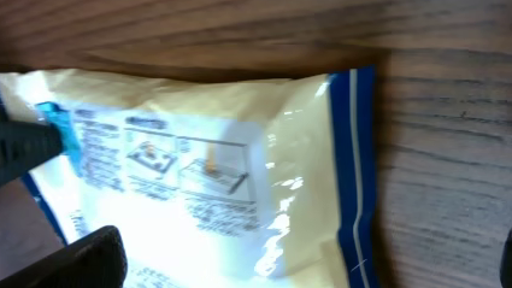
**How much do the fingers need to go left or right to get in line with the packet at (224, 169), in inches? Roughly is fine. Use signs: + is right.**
-1

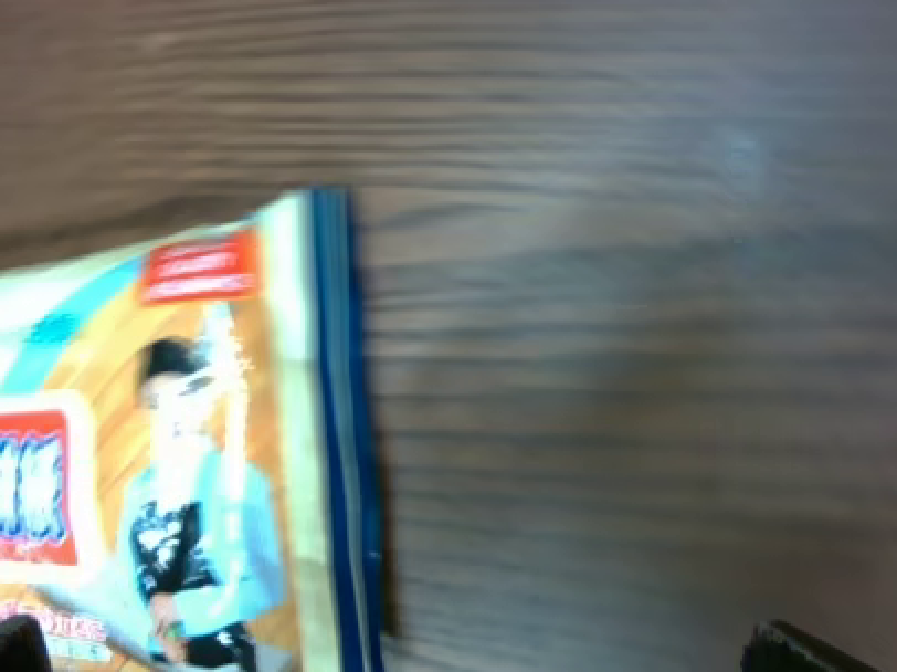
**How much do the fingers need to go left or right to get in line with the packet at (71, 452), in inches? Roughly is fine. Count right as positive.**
-3

